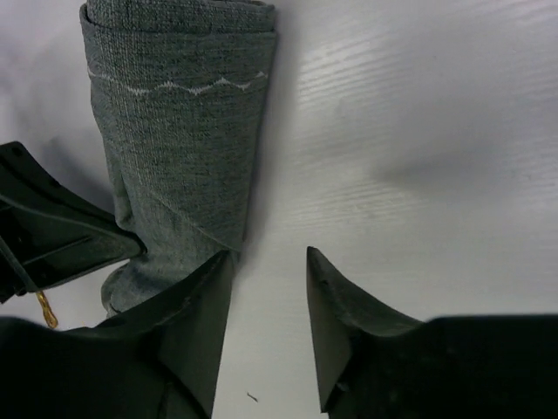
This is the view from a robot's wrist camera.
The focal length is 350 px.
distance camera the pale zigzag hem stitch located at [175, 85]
15.4 cm
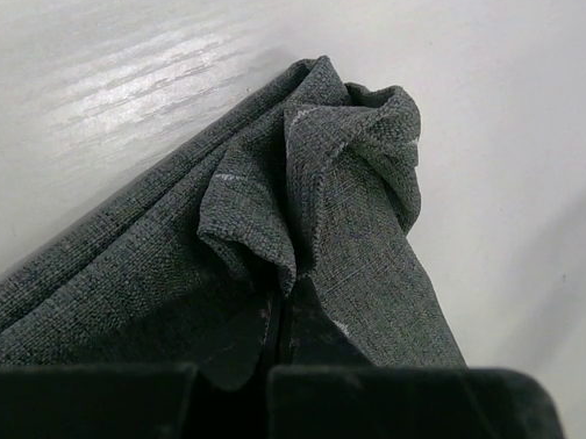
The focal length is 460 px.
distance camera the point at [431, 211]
20.1 cm
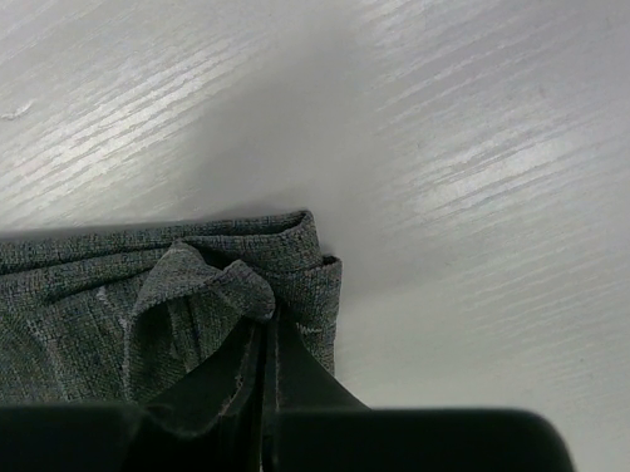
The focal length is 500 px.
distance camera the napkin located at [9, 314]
14.6 cm
